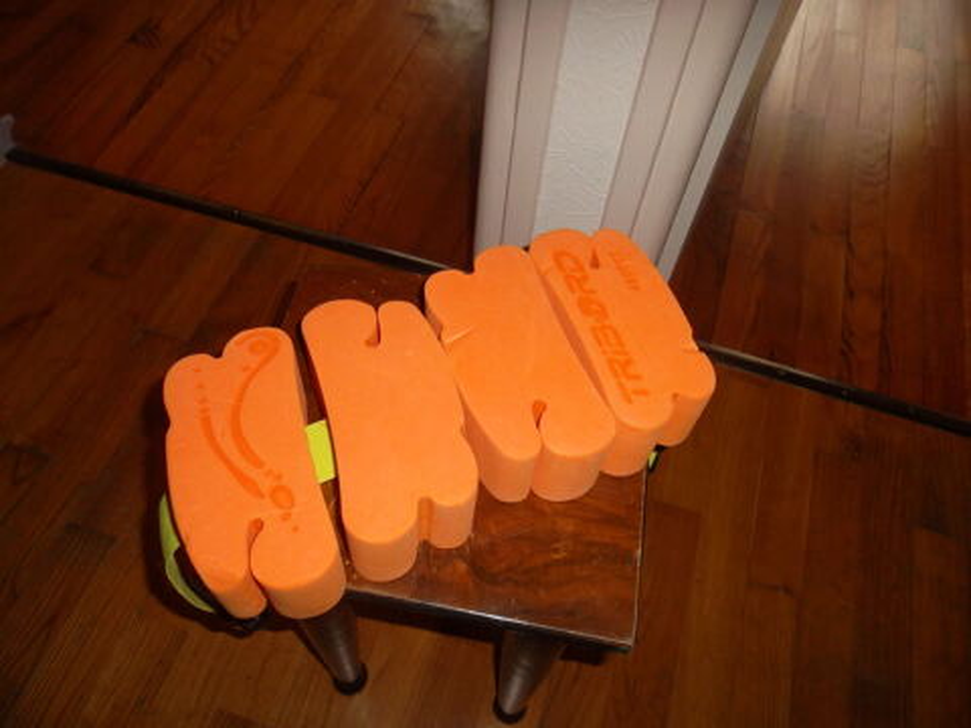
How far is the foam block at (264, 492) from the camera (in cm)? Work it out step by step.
Edge pixels: (242, 330), (308, 618)
Real span ≈ 18.2 cm
Apparent span = √((308 − 242)² + (618 − 330)²) = 295 px
Focal length ≈ 760 px
Distance from the camera = focal length × real span ÷ apparent span = 760 × 18.2 ÷ 295 = 46.9 cm
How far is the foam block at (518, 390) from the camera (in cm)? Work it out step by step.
Edge pixels: (485, 250), (568, 500)
Real span ≈ 20.8 cm
Apparent span = √((568 − 485)² + (500 − 250)²) = 263 px
Distance from the camera = focal length × real span ÷ apparent span = 760 × 20.8 ÷ 263 = 60.1 cm
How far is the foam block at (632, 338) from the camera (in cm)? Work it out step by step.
Edge pixels: (556, 230), (637, 471)
Real span ≈ 21.0 cm
Apparent span = √((637 − 556)² + (471 − 230)²) = 254 px
Distance from the camera = focal length × real span ÷ apparent span = 760 × 21.0 ÷ 254 = 62.8 cm
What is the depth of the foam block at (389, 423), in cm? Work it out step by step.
Edge pixels: (344, 300), (403, 576)
Real span ≈ 21.1 cm
Apparent span = √((403 − 344)² + (576 − 300)²) = 282 px
Distance from the camera = focal length × real span ÷ apparent span = 760 × 21.1 ÷ 282 = 56.9 cm
